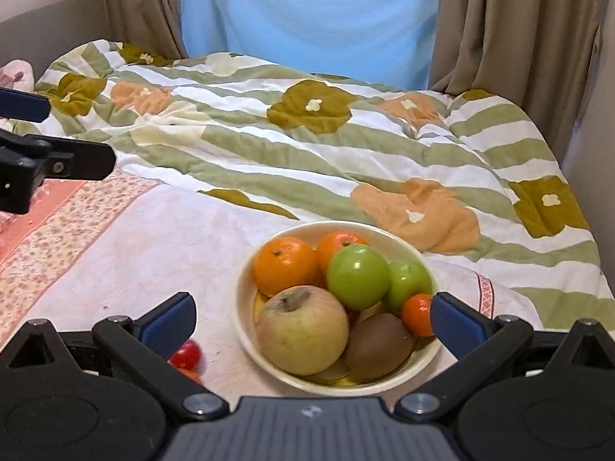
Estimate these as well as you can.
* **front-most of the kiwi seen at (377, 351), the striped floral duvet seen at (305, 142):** the kiwi
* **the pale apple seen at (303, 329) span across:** 7.3 centimeters
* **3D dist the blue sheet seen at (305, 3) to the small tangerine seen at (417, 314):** 145.5 centimeters
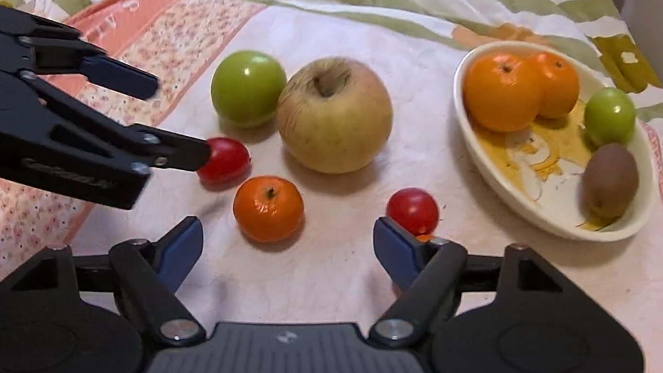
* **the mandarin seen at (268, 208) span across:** 4.0 centimeters
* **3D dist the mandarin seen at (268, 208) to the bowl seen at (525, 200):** 15.0 centimeters
